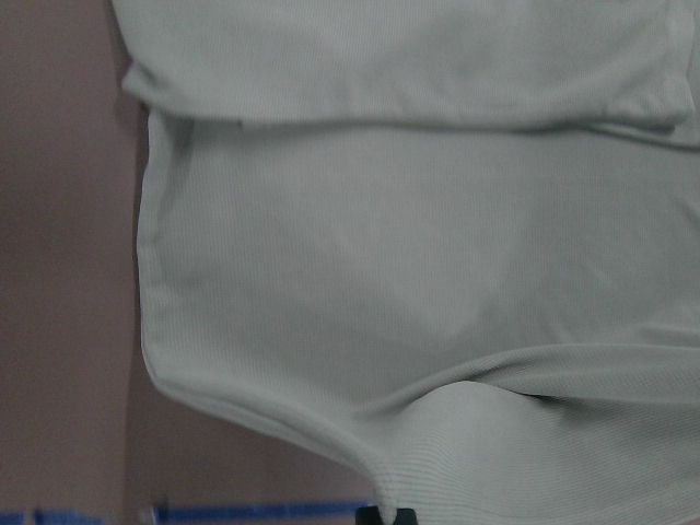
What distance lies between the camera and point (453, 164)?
354 mm

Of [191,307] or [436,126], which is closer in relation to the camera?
[191,307]

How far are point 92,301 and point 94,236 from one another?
38 mm

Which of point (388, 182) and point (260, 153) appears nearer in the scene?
point (260, 153)

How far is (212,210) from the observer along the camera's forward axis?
0.305 meters

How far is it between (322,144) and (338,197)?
3.5 centimetres

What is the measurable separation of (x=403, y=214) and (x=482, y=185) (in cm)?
6.6

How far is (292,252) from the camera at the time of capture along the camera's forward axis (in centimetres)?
30.9

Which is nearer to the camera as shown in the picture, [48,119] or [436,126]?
[48,119]

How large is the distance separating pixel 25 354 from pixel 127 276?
0.072 metres

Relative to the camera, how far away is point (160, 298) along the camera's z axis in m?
0.300

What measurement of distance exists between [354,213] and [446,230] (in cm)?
6.7

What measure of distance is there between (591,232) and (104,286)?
1.110 ft

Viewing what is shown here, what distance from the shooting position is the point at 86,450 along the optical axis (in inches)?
11.85

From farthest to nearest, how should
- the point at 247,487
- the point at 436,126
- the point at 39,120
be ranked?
the point at 436,126 → the point at 247,487 → the point at 39,120

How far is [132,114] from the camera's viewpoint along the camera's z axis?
30.2 cm

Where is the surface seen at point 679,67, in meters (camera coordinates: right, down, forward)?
(0.261, -0.157, 0.400)

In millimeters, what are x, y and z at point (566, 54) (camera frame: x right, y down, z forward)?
(158, -155, 372)

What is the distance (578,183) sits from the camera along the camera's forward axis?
0.382 m

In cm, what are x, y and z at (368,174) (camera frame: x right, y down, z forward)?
(1.1, -6.0, 33.4)

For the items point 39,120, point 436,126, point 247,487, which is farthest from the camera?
point 436,126

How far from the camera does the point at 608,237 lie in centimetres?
38.6

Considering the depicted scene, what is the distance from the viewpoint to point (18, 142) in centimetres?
29.0
